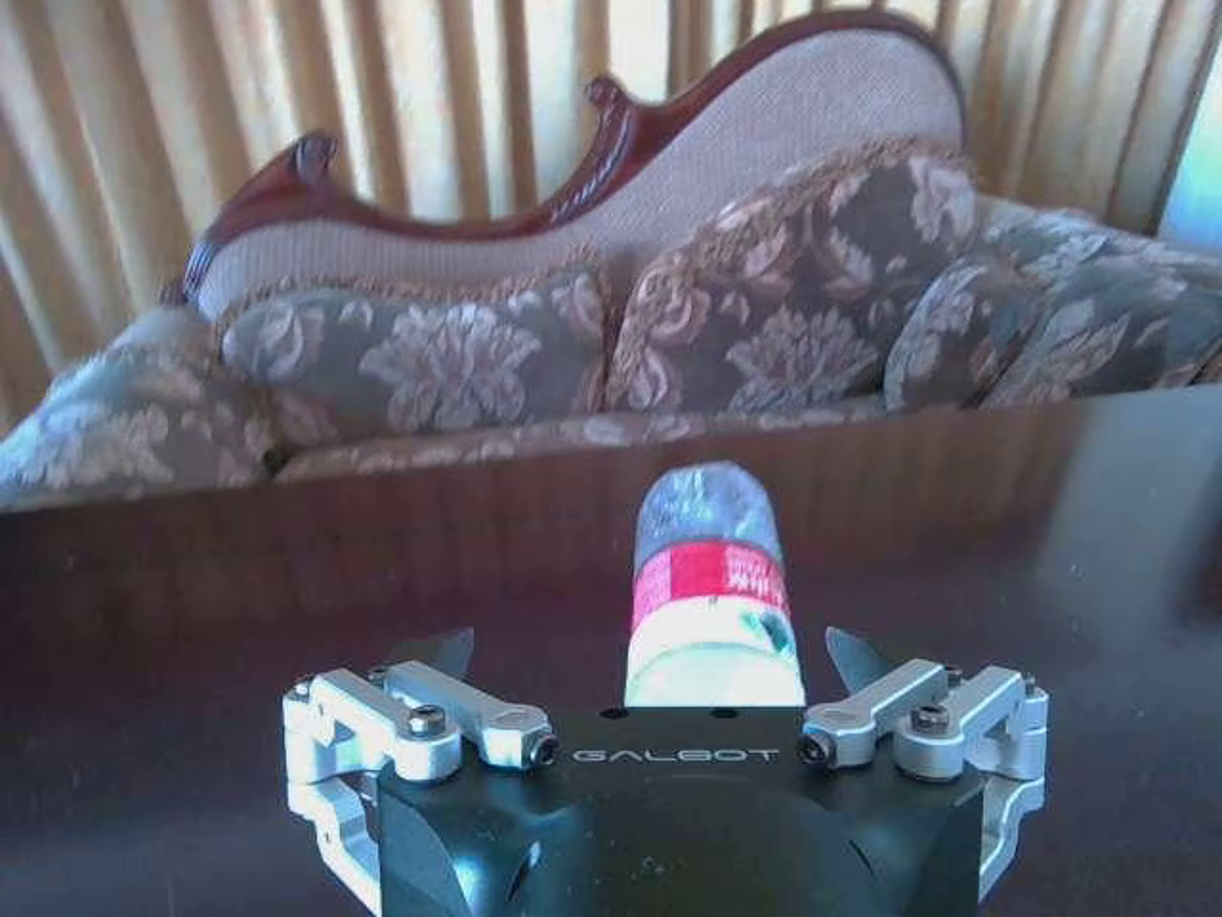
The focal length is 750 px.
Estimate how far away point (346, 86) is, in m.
1.830
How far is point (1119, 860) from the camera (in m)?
0.246
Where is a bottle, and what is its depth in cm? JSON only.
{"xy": [711, 644], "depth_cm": 25.8}
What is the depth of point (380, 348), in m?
1.318
